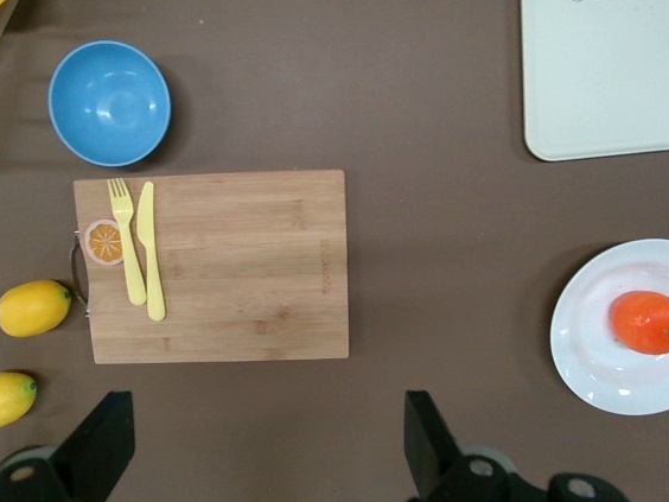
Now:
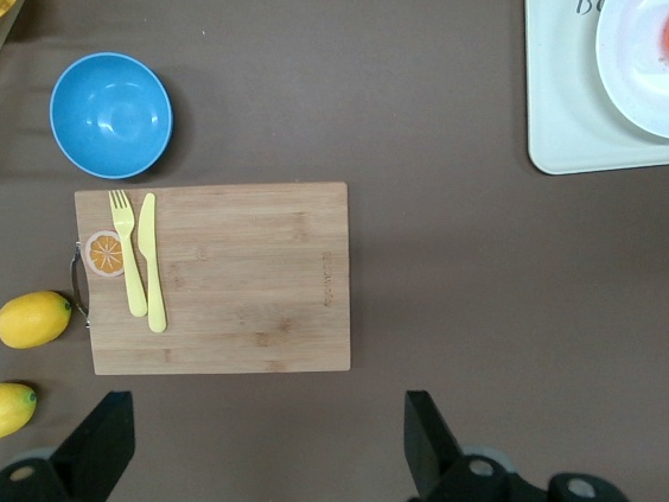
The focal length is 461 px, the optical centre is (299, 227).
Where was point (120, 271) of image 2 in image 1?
[119, 259]
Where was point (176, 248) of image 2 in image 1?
[174, 236]
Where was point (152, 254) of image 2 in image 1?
[151, 242]
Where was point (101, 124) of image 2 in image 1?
[100, 112]
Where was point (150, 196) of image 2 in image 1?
[148, 184]
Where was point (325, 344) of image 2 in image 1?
[323, 332]
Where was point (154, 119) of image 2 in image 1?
[152, 107]
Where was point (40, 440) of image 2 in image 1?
[41, 430]
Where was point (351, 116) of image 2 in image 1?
[348, 104]
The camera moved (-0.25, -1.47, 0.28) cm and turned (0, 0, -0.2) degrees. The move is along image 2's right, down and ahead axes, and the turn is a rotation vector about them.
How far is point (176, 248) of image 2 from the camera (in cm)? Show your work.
In image 1: (174, 236)
Lens distortion: small
Without the rotation = (174, 236) rotated by (0, 0, 0.2) degrees = (174, 236)
Parallax in y = 236 - 248 = -12 px
Pixels from centre = 236 - 227 = 9 px
Depth = (focal length * move down - pixels from centre * move ahead) / parallax = (461 * (-1.47) - 9 * 0.28) / (-12) = (-677.67 - 2.52) / (-12) = -680.19 / (-12) = 56.7 cm
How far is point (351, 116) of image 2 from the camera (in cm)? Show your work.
In image 1: (348, 104)
Lens distortion: small
Without the rotation = (348, 104) rotated by (0, 0, 0.2) degrees = (348, 104)
Parallax in y = 104 - 116 = -12 px
Pixels from centre = 104 - 227 = -123 px
Depth = (focal length * move down - pixels from centre * move ahead) / parallax = (461 * (-1.47) - (-123) * 0.28) / (-12) = (-677.67 - (-34.44)) / (-12) = -643.23 / (-12) = 53.6 cm
